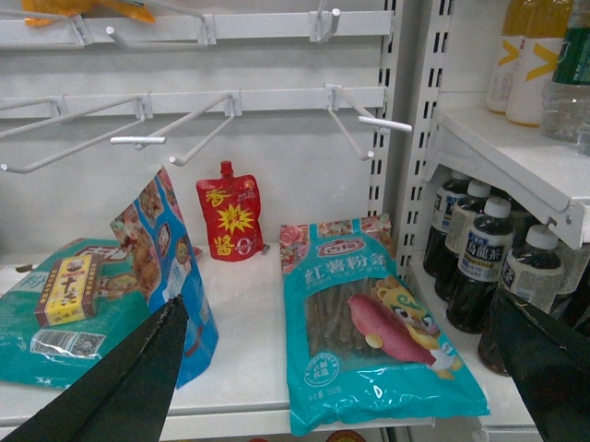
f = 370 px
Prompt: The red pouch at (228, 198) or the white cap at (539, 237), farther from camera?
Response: Looks like the red pouch.

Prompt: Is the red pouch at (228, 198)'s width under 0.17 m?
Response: yes

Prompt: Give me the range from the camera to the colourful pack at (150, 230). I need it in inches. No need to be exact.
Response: About 14 in.

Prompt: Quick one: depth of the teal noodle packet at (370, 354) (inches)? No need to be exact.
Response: 16 in or so.

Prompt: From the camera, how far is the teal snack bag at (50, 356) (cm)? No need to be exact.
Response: Roughly 40 cm from the viewpoint.

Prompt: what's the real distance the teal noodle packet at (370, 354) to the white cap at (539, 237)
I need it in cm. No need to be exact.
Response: It comes to 24 cm.

